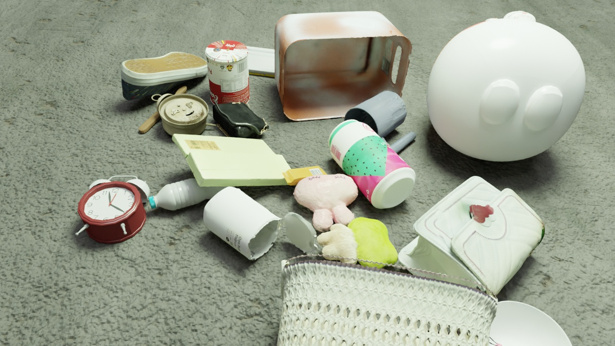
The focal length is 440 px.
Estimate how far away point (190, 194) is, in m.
0.708
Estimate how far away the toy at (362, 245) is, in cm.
66.7
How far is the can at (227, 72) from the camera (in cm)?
93.5
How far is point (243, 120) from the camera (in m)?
0.852
